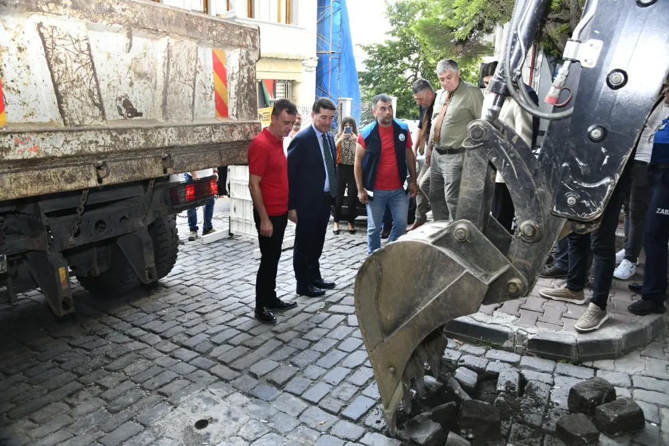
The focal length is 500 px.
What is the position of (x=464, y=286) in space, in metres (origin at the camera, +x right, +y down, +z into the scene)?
(0.62, 0.30, 2.35)

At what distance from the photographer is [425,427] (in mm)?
2922

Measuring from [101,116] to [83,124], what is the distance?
0.48 feet

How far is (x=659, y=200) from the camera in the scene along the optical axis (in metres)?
4.39

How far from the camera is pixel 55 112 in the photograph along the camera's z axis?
10.4 feet

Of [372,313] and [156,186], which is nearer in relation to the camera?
[372,313]

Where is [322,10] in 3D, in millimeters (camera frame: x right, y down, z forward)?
(-476, -8173, 19062)

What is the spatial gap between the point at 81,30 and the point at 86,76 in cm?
29

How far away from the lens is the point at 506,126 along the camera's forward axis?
2303mm

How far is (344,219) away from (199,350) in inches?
177

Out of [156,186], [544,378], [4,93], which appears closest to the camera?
[4,93]

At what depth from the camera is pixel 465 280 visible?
92.1 inches

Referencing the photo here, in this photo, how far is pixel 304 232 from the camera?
17.0 feet

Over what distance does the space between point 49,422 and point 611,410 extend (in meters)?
3.52

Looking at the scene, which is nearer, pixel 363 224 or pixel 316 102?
pixel 316 102

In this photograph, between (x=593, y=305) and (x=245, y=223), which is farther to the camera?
(x=245, y=223)

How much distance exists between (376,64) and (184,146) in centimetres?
2715

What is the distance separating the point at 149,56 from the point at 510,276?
118 inches

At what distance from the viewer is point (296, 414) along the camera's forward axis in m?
3.24

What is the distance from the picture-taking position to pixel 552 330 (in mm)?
4156

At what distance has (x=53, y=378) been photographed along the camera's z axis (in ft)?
12.2

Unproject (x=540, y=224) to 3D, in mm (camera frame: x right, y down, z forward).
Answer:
(925, 5, 2229)

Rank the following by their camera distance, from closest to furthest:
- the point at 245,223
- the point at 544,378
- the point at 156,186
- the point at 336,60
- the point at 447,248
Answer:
the point at 447,248 → the point at 544,378 → the point at 156,186 → the point at 245,223 → the point at 336,60
